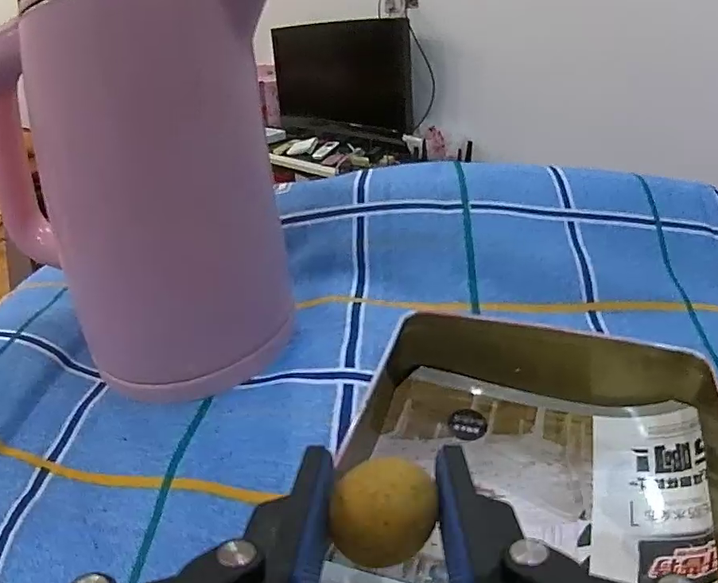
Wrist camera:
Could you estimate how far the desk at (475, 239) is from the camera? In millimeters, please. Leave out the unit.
329
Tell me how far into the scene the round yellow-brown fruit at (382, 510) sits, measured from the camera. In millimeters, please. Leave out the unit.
95
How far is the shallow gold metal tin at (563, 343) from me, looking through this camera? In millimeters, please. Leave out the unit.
207
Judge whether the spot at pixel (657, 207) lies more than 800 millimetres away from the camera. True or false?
false
